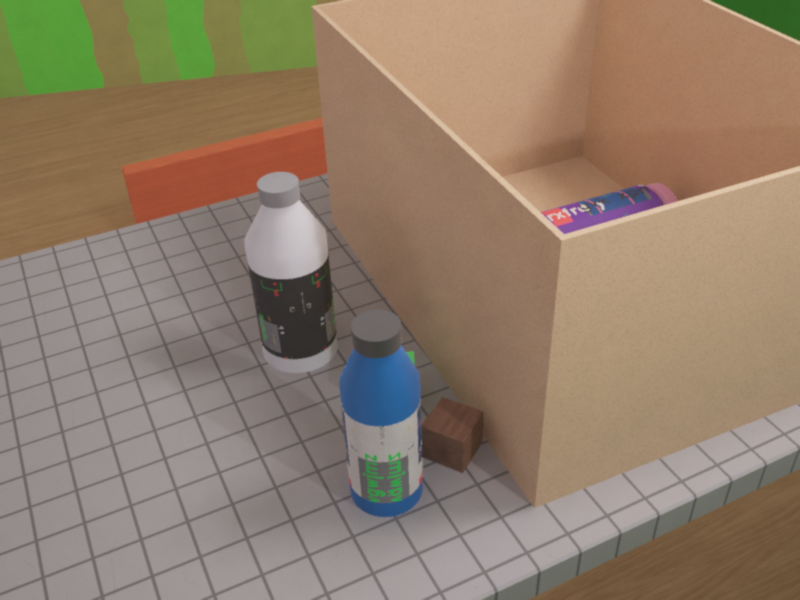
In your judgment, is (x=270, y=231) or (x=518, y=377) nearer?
(x=518, y=377)

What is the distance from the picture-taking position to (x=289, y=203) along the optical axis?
62.2cm

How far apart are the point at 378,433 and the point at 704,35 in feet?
1.50

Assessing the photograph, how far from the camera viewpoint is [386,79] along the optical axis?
0.62 meters

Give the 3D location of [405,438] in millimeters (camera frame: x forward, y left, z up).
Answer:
(542, -3, -87)

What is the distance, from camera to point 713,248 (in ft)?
1.66

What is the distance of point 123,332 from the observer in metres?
0.75

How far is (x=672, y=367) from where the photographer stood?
1.829 ft

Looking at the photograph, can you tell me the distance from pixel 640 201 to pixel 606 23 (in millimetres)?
203

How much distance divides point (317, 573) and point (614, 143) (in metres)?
0.56

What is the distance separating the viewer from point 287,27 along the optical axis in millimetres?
3121

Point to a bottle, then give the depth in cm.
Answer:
(290, 278), 64.1 cm

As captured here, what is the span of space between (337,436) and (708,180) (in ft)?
1.34

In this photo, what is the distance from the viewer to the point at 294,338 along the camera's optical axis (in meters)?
0.68

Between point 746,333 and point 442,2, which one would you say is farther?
point 442,2

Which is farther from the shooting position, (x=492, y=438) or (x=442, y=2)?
(x=442, y=2)

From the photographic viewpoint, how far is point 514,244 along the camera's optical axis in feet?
1.65

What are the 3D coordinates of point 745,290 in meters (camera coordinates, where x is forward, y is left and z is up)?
(0.542, -0.218, 0.006)
